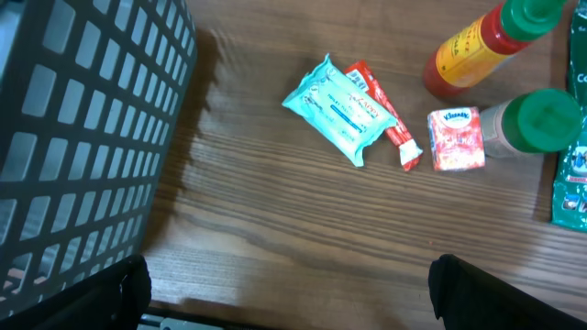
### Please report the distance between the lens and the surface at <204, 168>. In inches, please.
15.3 inches.

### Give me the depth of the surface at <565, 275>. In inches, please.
14.6 inches.

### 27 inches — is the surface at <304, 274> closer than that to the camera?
Yep.

